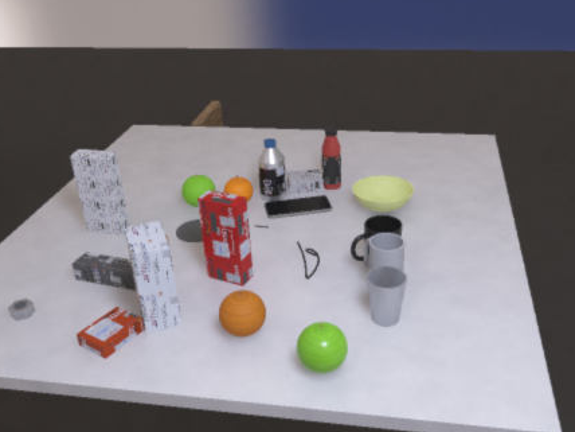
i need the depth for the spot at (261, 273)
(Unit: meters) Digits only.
1.31
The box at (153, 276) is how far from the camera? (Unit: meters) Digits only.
1.11
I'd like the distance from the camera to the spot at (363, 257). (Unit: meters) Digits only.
1.30
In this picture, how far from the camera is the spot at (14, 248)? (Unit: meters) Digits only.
1.45
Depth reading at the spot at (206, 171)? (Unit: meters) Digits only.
1.77
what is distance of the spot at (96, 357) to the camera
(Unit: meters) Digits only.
1.11
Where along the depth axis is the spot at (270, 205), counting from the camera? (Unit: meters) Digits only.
1.55
